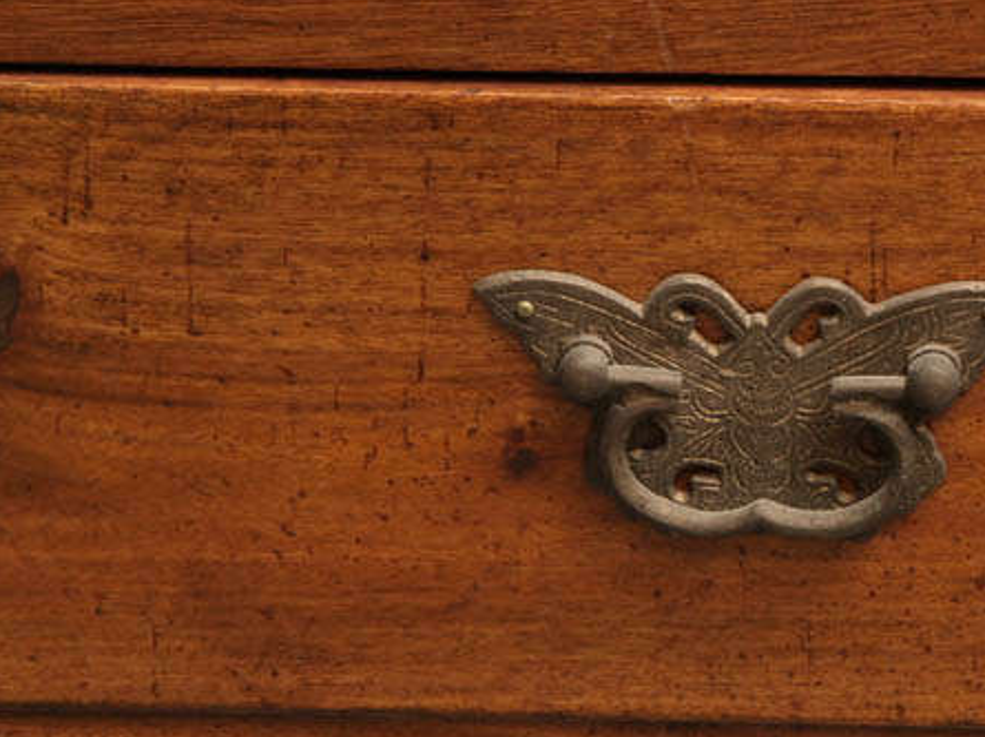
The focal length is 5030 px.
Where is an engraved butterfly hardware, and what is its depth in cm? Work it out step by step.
Location: (760, 390)
Endpoints: (488, 310), (959, 397)
Size in pixels = sqrt((959 - 488)^2 + (397 - 310)^2) = 479 px
True size ≈ 8.5 cm
Distance = focal length * true size / size in pixels = 5030 * 8.5 / 479 = 89.3 cm
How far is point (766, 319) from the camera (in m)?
0.888
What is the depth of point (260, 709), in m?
0.944
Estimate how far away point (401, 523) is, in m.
0.919
